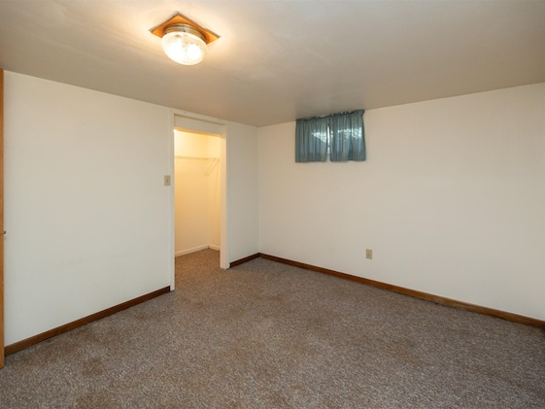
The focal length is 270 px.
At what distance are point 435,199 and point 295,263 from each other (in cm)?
206

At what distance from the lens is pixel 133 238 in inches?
111

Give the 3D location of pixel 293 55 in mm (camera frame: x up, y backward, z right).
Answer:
(998, -1796, 143)

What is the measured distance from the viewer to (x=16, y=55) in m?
1.78

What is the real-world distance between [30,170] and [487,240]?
4.08 metres

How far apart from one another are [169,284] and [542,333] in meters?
3.64

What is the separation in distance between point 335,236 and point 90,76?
312 centimetres

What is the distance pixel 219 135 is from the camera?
3842 millimetres

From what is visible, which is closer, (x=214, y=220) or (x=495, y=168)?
(x=495, y=168)

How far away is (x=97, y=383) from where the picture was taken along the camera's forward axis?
1.74 metres

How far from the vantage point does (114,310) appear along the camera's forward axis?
8.68ft

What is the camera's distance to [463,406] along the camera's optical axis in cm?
156

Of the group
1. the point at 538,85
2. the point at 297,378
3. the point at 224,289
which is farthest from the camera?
the point at 224,289

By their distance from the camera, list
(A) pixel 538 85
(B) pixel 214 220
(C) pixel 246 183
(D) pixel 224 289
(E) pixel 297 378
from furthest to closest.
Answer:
(B) pixel 214 220 > (C) pixel 246 183 > (D) pixel 224 289 > (A) pixel 538 85 > (E) pixel 297 378

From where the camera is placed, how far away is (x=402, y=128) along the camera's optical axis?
9.94 ft

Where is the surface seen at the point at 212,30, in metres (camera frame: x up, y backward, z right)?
(0.97, -1.49, -0.34)

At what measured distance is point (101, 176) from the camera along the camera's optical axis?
8.32 ft

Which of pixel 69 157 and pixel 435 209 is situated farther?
pixel 435 209

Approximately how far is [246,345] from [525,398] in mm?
1809

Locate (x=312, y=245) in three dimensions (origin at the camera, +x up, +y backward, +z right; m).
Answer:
(-0.59, -3.88, 0.58)

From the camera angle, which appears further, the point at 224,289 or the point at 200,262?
the point at 200,262

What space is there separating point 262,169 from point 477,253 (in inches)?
117

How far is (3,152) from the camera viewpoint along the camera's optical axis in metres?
1.92
